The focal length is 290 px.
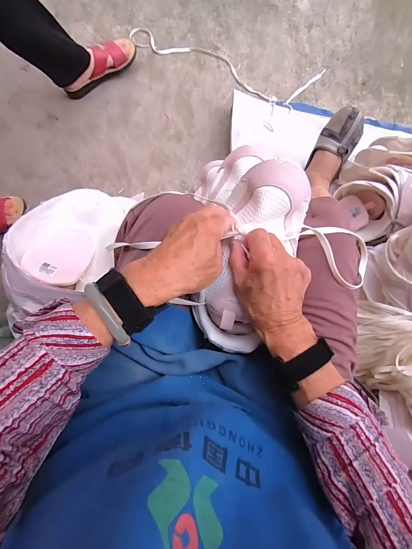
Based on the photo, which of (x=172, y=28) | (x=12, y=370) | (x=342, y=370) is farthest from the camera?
(x=172, y=28)

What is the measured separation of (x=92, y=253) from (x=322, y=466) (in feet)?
1.385

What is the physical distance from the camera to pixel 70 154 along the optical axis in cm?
80.9

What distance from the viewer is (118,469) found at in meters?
0.227

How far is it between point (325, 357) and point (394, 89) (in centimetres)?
97.1

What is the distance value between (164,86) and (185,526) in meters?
0.980

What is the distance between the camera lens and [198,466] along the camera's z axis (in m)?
0.223

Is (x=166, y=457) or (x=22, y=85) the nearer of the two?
(x=166, y=457)

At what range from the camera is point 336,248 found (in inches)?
14.53

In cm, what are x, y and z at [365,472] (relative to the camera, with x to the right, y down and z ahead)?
(13.0, 16.1, 23.5)

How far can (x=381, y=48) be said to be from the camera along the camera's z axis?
889 millimetres

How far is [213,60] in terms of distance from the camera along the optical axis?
873 mm

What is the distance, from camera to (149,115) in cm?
83.4

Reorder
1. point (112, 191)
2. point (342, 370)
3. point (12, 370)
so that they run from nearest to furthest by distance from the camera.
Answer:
point (12, 370), point (342, 370), point (112, 191)

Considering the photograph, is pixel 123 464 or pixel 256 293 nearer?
pixel 123 464

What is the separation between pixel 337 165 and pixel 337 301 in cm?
46.3

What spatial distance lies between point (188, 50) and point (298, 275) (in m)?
0.905

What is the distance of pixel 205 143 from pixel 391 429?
0.793 metres

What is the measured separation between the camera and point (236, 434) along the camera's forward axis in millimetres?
269

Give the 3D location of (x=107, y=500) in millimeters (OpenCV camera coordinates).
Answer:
(-67, 154, 197)

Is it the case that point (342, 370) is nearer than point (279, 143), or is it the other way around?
point (342, 370)

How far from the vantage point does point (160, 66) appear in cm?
86.2

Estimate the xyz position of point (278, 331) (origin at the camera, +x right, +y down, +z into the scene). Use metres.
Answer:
(0.074, 0.058, 0.295)
